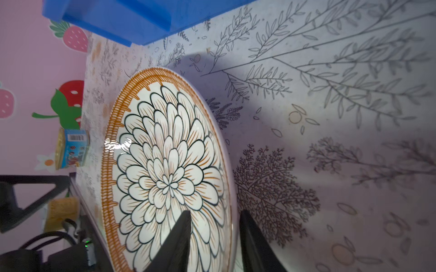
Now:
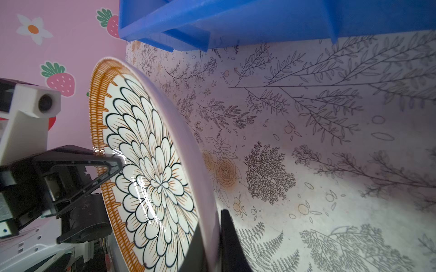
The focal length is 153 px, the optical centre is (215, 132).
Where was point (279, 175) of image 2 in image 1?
[289, 195]
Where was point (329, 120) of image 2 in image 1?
[366, 89]
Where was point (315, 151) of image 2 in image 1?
[349, 146]
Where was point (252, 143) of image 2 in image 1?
[241, 147]
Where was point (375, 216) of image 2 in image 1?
out of view
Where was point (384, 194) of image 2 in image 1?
out of view
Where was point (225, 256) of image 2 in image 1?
on the gripper
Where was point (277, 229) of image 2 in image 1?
out of view
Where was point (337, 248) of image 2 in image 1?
out of view
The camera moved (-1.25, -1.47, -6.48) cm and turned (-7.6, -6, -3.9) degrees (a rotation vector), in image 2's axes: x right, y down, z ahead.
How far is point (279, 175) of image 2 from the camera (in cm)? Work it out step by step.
Same point in image 1: (289, 195)
Lens distortion: small
With the camera's turn undone = (289, 195) rotated by (7.6, 6, 3.9) degrees = (302, 181)
Disparity in x = 302 - 279 = 23 px
Pixels from centre = 302 - 215 = 87 px
Depth = (focal length * move right - pixels from centre * move ahead) / disparity = (153 * (-1.25) - 87 * (-6.48)) / 23 = (-191.25 - (-563.76)) / 23 = 372.51 / 23 = 16.2 cm
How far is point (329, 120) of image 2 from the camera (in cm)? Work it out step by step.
Same point in image 1: (366, 89)
Lens distortion: small
With the camera's turn undone = (366, 89) rotated by (7.6, 6, 3.9) degrees = (414, 72)
Disparity in x = 414 - 329 = 85 px
Pixels from centre = 414 - 215 = 199 px
Depth = (focal length * move right - pixels from centre * move ahead) / disparity = (153 * (-1.25) - 199 * (-6.48)) / 85 = (-191.25 - (-1289.52)) / 85 = 1098.27 / 85 = 12.9 cm
